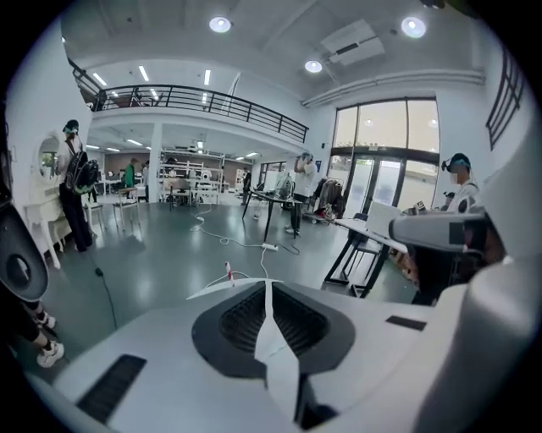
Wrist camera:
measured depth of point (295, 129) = 467.5 centimeters.
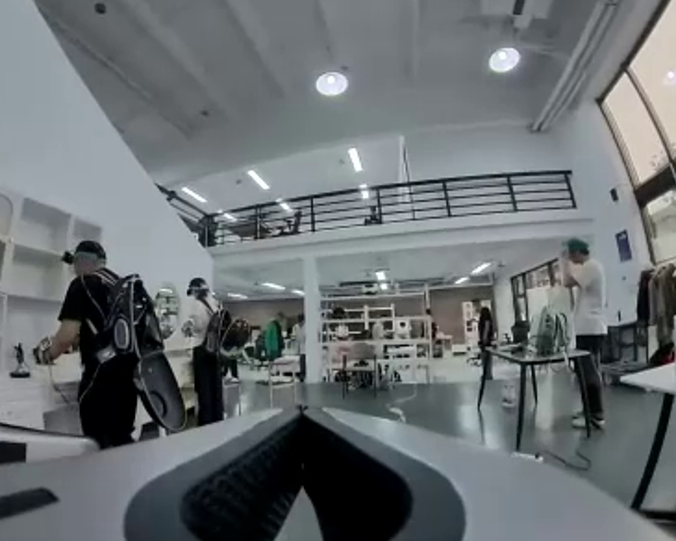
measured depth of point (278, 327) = 579.1 centimeters.
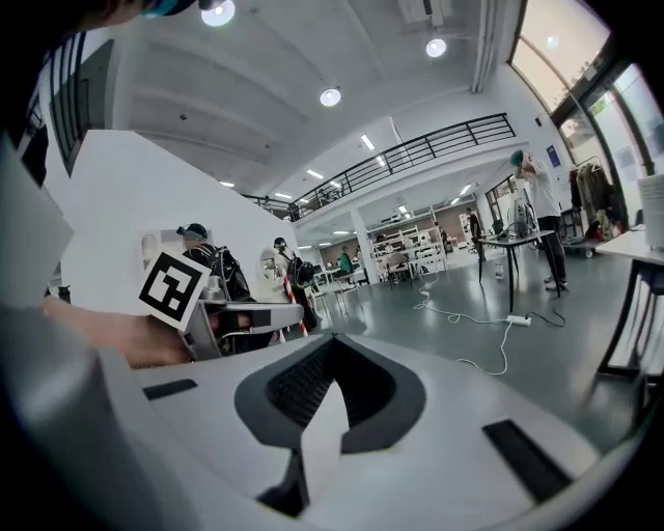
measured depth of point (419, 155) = 373.6 centimeters.
